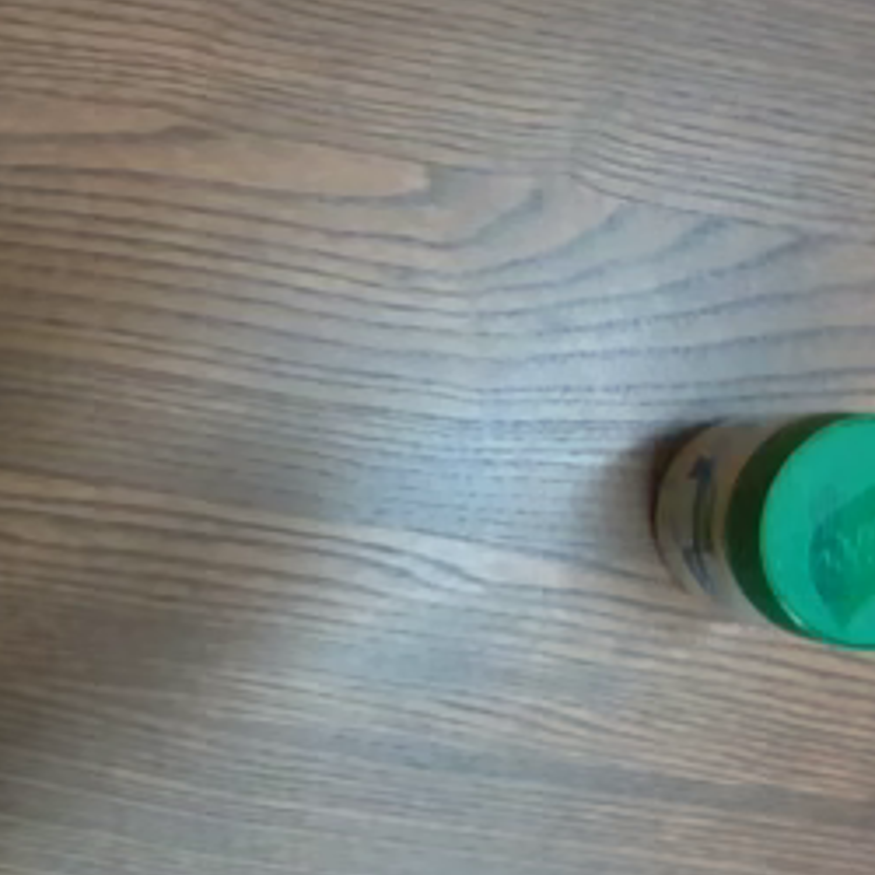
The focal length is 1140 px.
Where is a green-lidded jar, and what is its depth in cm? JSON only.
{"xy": [820, 512], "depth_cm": 30.8}
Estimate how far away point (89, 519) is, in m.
0.38
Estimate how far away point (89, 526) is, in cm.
38.0
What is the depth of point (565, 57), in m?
0.38
